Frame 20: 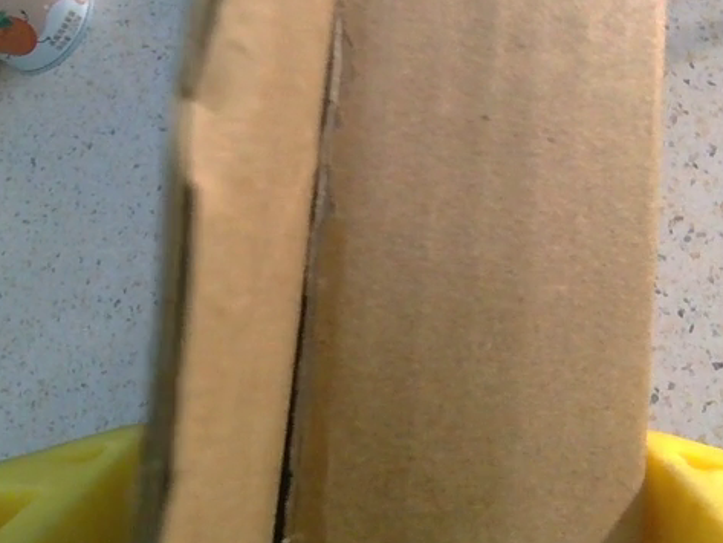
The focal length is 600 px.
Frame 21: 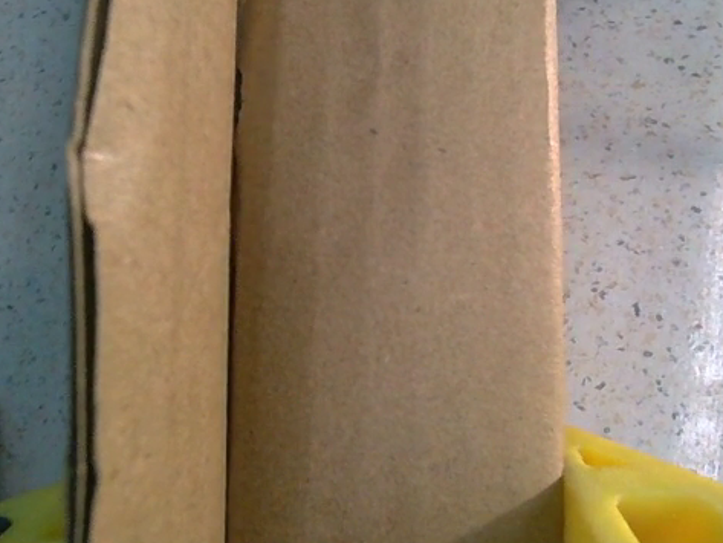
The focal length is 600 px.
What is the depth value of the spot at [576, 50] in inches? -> Approx. 9.8 inches.
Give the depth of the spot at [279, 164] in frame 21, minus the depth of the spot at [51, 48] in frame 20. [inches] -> -11.5 inches.
